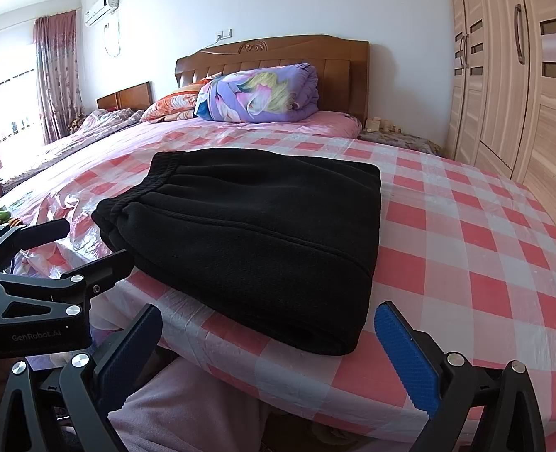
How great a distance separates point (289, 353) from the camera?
0.573ft

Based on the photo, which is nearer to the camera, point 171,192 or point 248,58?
point 171,192

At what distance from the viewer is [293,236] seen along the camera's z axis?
18.7 centimetres

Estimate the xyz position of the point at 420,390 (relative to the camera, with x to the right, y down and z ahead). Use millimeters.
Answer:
(47, 52, 61)

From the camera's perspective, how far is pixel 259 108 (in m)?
1.274

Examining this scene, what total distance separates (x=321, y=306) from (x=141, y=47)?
131.52 inches

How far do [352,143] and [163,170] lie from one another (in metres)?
0.449

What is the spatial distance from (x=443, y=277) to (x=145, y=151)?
70.3 cm

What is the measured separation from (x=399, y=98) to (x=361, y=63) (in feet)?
1.187

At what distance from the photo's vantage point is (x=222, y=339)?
0.610ft

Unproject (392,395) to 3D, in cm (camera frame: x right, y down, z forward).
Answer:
(8.1, 11.7, 13.7)

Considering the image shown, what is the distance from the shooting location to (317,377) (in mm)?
158

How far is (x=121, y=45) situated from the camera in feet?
7.264

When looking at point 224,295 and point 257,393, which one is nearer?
point 224,295

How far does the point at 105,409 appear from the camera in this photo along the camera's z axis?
0.047 m

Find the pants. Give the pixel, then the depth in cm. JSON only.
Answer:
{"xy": [260, 242], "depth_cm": 18.2}

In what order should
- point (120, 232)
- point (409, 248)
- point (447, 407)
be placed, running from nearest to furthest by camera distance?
point (447, 407)
point (120, 232)
point (409, 248)

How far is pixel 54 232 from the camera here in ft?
0.545
